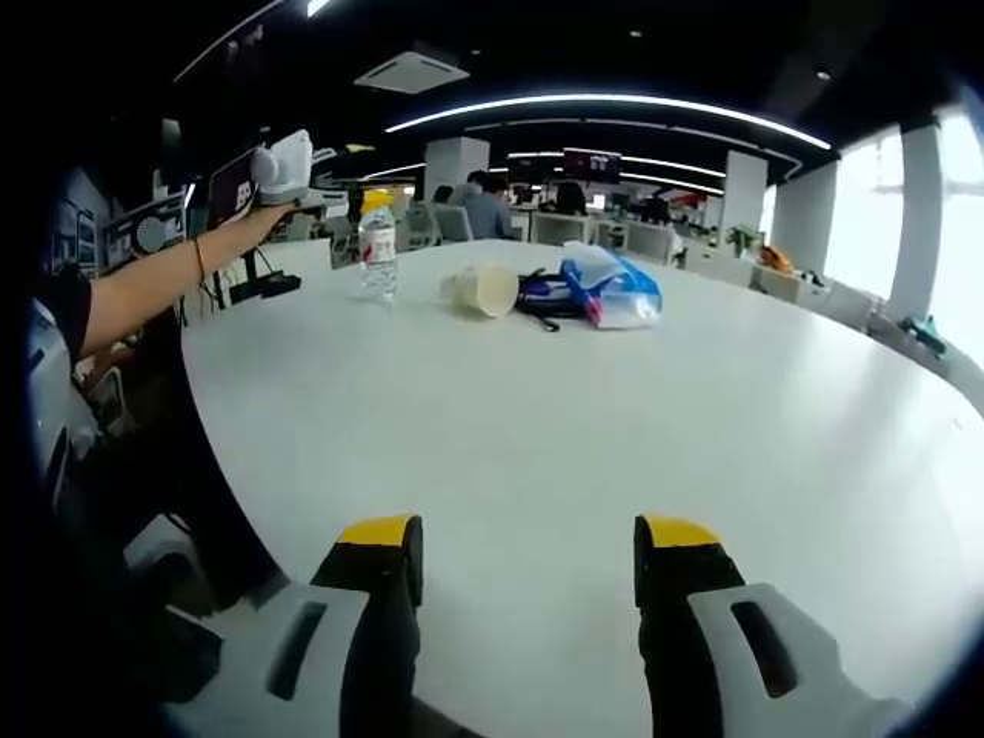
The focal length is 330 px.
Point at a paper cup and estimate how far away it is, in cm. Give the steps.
Position in the image: (480, 286)
Edge pixels: (473, 311), (486, 265)
Apparent size = √((486 - 473)² + (311 - 265)²) = 48 px
True size ≈ 6.1 cm
Depth = focal length · true size / apparent size = 330 · 6.1 / 48 = 41.9 cm
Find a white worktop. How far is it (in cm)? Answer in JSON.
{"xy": [615, 446], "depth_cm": 21.7}
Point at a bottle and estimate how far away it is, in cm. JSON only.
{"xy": [377, 246], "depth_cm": 44.4}
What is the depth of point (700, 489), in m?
0.179
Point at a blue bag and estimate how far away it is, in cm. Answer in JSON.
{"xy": [608, 289], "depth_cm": 38.8}
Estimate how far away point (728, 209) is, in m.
4.421
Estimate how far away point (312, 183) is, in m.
0.305
